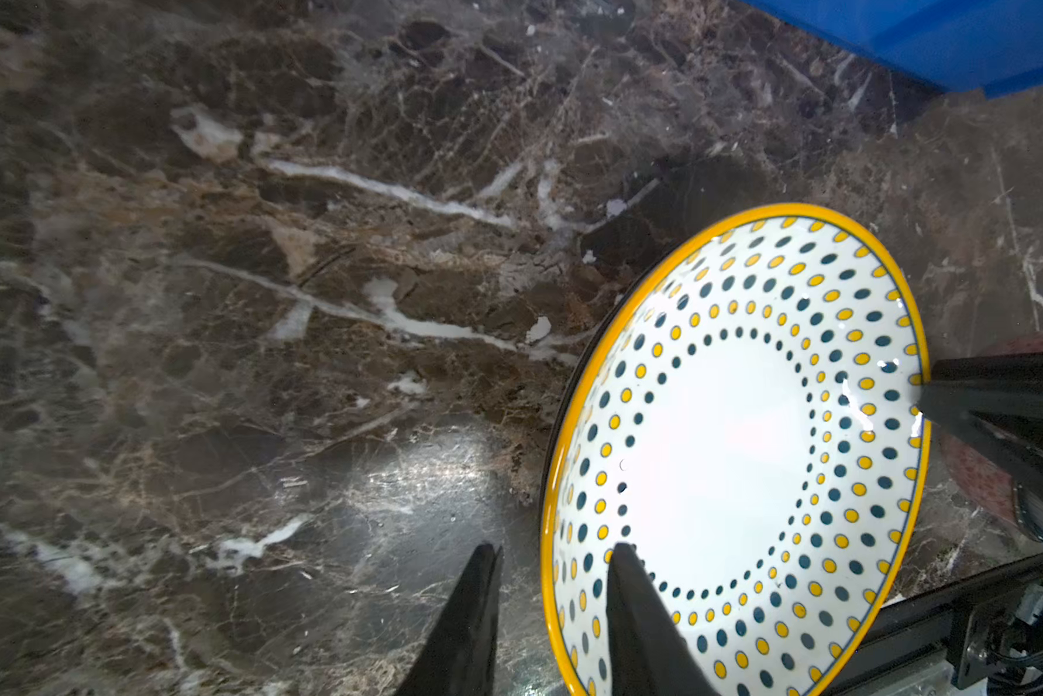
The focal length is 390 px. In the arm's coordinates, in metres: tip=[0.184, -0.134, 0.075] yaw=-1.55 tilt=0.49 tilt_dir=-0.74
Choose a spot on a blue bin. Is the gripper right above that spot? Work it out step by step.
Blue bin: at (999, 43)
Spot straight below the gripper: (487, 457)
Offset right in the image ≈ 0.232 m
Offset up in the image ≈ 0.167 m
Image right, in the arm's axes = (cos(yaw), sin(yaw)) = (cos(-1.55), sin(-1.55)) = (0.021, -1.000)
Image up, in the arm's axes = (-sin(yaw), cos(yaw)) = (1.000, 0.021)
Move = offset right × image right + offset up × image up = 0.232 × (0.021, -1.000) + 0.167 × (1.000, 0.021) = (0.172, -0.228) m
Target = tip + move = (0.184, -0.134) + (0.172, -0.228) = (0.356, -0.362) m
Length of the move = √(0.172² + (-0.228)²) = 0.286 m
Lined up (within 0.02 m)? 0.286 ≥ 0.02, so no
